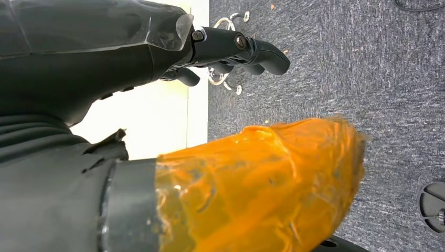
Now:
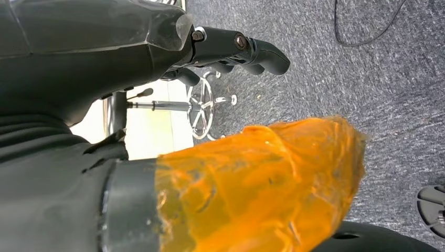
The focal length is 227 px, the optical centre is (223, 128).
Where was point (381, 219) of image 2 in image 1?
[378, 200]
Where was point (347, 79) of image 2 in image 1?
[390, 51]
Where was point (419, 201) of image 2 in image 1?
[423, 193]
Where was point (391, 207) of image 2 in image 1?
[392, 192]
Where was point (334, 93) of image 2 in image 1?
[370, 64]
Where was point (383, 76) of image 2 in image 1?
[436, 56]
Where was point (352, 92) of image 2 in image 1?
[391, 68]
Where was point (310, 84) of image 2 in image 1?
[346, 49]
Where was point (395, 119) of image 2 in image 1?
[431, 107]
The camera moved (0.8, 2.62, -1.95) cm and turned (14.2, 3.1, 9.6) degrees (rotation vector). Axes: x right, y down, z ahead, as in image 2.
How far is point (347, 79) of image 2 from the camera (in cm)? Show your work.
Same point in image 1: (390, 51)
Lens distortion: small
Corrected for the turn = (390, 51) rotated by (-14.2, -3.1, -9.6) degrees = (353, 88)
Disparity in y = 88 − 79 = 9 px, too small to triangulate
Depth ≈ 59.9 cm
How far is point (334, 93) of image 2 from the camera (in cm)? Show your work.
Same point in image 1: (370, 64)
Lens distortion: small
Corrected for the turn = (370, 64) rotated by (-14.2, -3.1, -9.6) degrees = (340, 102)
Disparity in y = 102 − 93 = 9 px, too small to triangulate
Depth ≈ 62.7 cm
